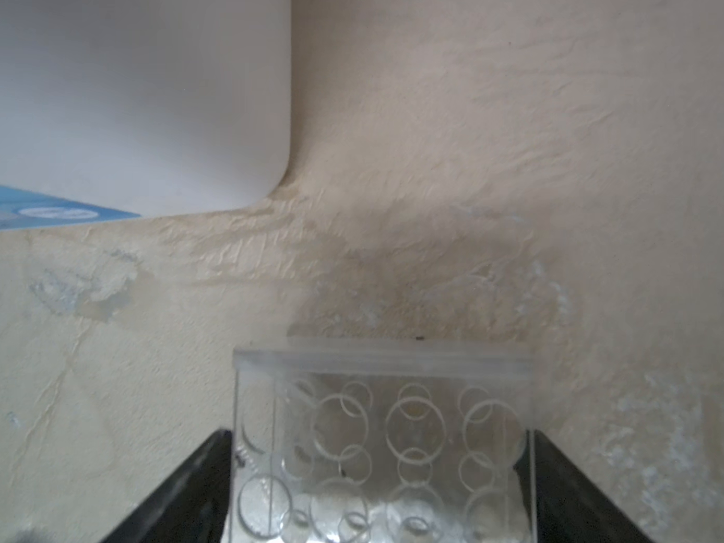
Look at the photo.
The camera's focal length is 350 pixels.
The camera is separated from the point at (x=467, y=326) by 12.0 cm.
Seen from the camera, the point at (x=483, y=349) lies at a depth of 11.8 cm.
The point at (x=367, y=316) appears at a camera distance of 12.5 cm.
As the crow flies, the point at (x=384, y=180) to the point at (x=483, y=349) is 6.5 cm.
